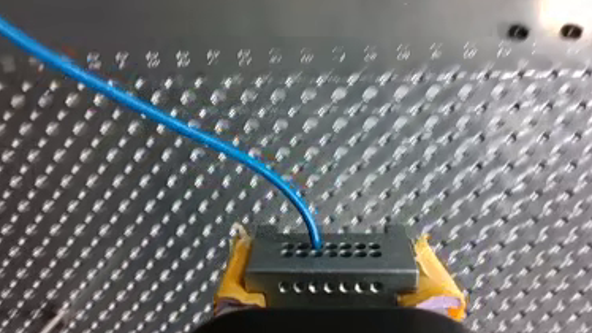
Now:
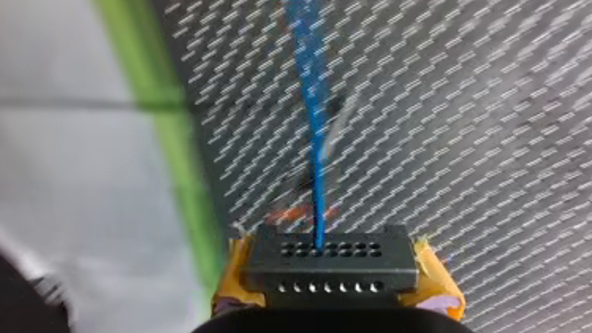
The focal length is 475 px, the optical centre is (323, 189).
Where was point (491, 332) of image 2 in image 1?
out of view
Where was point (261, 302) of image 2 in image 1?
moved
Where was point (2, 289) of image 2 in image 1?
out of view
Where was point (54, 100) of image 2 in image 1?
out of view
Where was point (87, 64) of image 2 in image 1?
out of view
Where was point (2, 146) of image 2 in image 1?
out of view
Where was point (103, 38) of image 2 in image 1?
out of view
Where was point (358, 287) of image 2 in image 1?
moved
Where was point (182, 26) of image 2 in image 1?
out of view
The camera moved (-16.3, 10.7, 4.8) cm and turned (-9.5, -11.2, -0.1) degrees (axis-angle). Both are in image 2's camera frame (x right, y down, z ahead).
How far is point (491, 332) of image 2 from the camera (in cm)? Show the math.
Match in image 1: out of view, so can't triangulate
Depth by eye ~ 49.8 cm
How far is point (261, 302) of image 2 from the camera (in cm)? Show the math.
Match in image 1: it moved, so can't triangulate
Depth by eye ~ 12.3 cm
